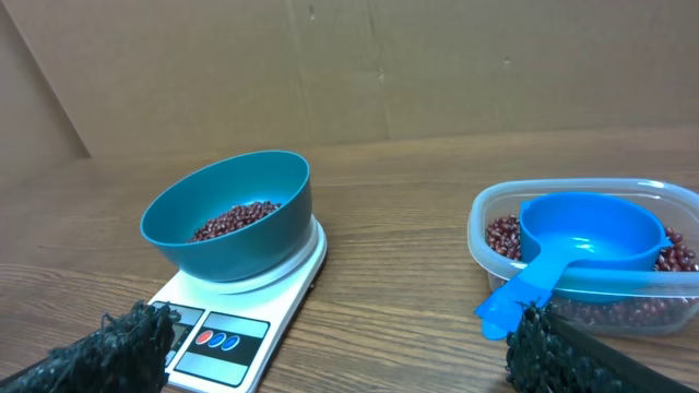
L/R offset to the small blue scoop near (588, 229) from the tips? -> For the small blue scoop near (588, 229): 19.7 centimeters right.
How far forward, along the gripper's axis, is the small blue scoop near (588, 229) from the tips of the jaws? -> Something like 18.0 centimeters.
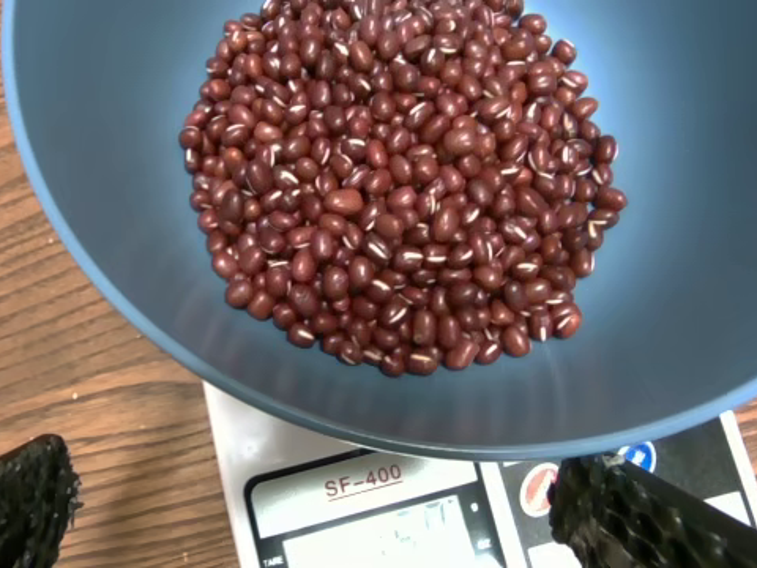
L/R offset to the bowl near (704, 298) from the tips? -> For the bowl near (704, 298): 7.7 centimeters right.
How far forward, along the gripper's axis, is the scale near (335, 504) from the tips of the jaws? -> Something like 3.4 centimeters.
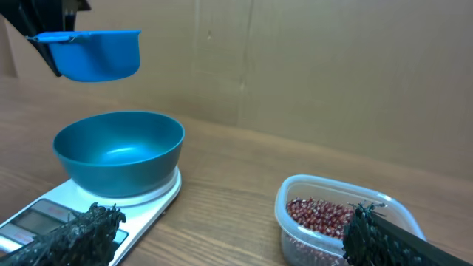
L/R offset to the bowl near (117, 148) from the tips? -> For the bowl near (117, 148): 19.5 centimeters left.
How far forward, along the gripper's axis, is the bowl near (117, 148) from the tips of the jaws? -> Something like 27.4 centimeters.
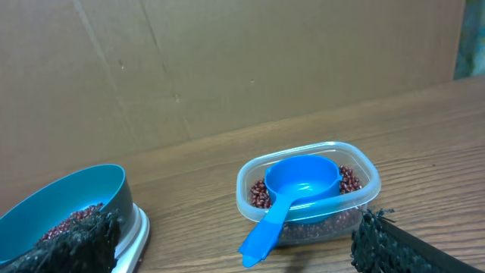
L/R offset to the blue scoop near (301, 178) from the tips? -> For the blue scoop near (301, 178): 8.2 centimeters right.
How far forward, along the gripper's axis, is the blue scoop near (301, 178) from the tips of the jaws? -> Something like 20.9 centimeters.
